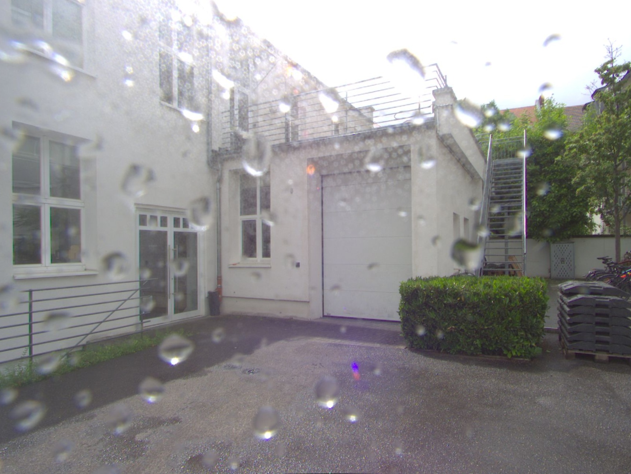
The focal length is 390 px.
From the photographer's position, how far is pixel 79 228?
29.1ft

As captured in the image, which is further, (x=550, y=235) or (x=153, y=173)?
(x=550, y=235)

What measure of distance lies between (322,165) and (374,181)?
1379 mm

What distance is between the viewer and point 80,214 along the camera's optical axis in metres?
7.77

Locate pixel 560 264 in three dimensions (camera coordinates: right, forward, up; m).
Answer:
(10.07, 15.61, -1.07)

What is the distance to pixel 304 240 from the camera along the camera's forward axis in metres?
9.03

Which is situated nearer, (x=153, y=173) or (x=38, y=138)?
(x=38, y=138)

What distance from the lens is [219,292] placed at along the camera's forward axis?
10088 millimetres

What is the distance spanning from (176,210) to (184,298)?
274 cm

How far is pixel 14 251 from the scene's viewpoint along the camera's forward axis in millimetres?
6316

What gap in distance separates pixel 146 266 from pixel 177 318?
3.17m

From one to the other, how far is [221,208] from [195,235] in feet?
4.96

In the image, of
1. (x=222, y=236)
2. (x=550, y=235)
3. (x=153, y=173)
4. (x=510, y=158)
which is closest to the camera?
(x=153, y=173)

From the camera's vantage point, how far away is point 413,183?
7.83 metres

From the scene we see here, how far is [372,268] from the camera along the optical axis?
8989 millimetres

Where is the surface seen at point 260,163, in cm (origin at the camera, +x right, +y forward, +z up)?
(-137, 972, 175)

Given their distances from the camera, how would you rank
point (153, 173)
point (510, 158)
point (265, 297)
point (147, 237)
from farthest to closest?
point (510, 158) > point (147, 237) > point (265, 297) > point (153, 173)

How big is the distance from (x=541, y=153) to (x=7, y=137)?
1775cm

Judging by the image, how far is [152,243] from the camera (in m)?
11.7

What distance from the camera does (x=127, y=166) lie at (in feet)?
26.8

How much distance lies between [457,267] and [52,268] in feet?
29.6

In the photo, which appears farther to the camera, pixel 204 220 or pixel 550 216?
pixel 550 216

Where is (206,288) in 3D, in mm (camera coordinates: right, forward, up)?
(-2804, 10036, -1262)
